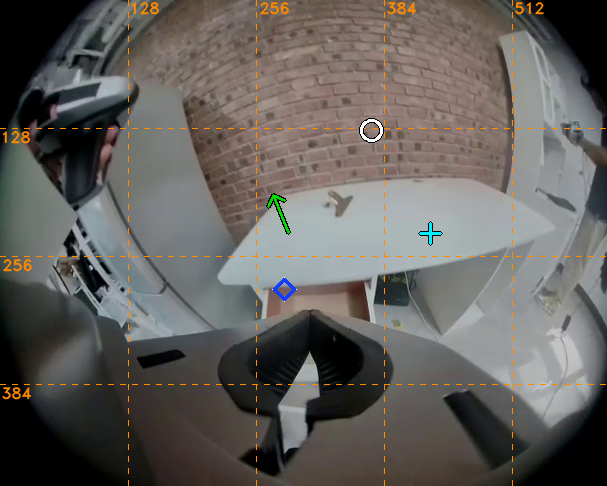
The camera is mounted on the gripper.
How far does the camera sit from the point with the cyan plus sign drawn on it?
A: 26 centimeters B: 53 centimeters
A
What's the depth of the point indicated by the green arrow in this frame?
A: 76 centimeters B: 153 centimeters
A
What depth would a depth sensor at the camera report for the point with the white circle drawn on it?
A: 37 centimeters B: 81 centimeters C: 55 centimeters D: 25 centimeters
C
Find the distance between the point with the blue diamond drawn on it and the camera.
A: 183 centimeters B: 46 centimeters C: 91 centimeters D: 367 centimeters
B
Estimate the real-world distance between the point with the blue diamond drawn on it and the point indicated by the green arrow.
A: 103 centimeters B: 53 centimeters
B
